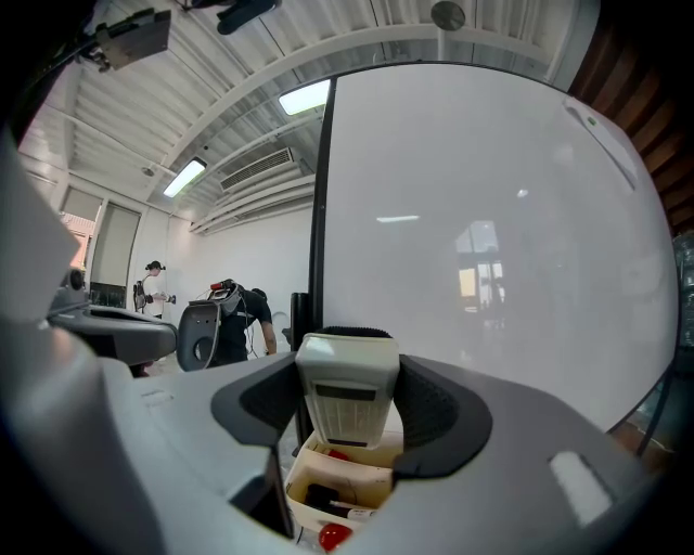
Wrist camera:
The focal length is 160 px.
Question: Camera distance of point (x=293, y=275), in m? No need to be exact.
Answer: Depth: 2.09 meters.

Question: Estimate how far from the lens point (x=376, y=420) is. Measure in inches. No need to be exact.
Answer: That's 3 inches.

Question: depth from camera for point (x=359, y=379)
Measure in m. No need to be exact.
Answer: Close to 0.07 meters.

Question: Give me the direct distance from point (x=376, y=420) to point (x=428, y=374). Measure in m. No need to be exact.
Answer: Roughly 0.06 meters.

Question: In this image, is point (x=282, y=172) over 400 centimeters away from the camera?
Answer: No.

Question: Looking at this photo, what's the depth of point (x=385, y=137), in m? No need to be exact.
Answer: Looks like 0.20 meters.

